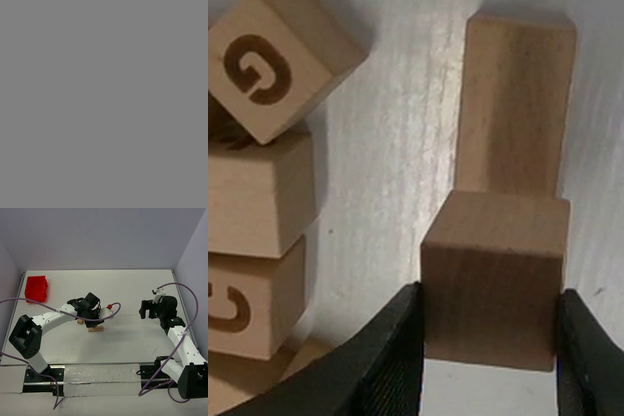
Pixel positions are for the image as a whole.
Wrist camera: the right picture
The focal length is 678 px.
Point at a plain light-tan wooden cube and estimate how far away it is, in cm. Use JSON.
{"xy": [495, 268], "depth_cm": 13.8}
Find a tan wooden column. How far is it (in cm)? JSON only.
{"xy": [518, 102], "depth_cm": 18.6}
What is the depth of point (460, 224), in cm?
14.6
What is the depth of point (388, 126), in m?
0.206
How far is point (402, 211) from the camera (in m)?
0.217
